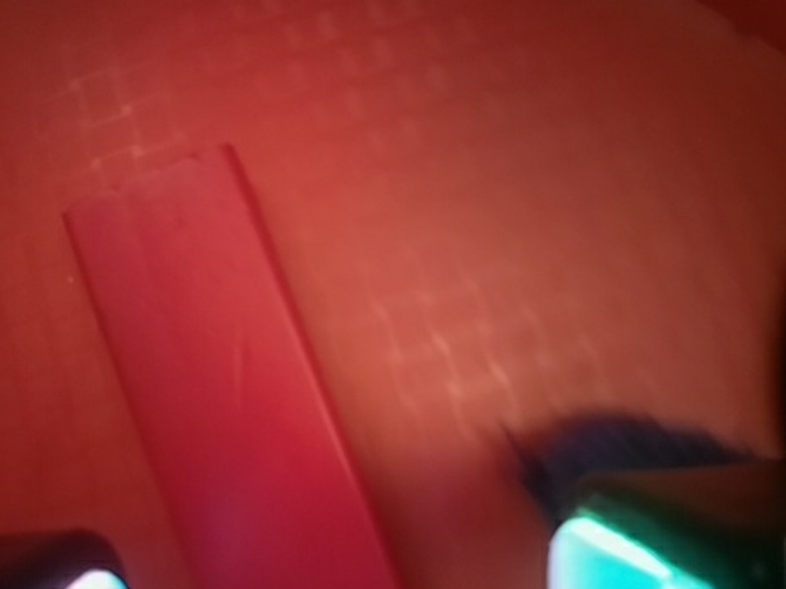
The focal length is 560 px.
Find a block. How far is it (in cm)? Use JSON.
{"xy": [244, 424], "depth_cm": 8.4}
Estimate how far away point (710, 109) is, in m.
0.104
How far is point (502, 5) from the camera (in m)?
0.105
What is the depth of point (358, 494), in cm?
8.4
